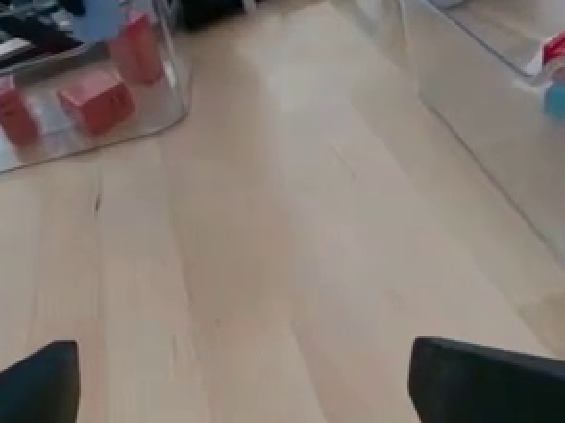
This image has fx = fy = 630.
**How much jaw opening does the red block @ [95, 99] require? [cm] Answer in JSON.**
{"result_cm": 5.2}

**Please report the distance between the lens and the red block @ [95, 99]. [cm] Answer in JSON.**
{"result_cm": 51.2}

